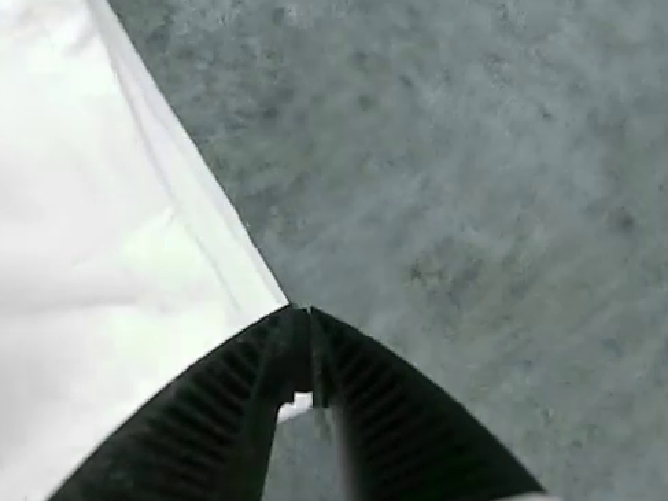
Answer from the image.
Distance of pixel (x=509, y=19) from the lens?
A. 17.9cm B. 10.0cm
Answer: A
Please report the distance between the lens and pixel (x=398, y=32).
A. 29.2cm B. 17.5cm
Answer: B
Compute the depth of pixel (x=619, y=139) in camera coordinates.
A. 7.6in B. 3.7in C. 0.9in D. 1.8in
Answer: A
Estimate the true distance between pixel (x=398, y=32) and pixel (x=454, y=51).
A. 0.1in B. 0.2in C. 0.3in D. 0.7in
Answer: D
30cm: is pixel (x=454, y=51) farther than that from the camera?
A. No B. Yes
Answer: A
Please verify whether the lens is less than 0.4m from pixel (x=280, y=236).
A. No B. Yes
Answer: B
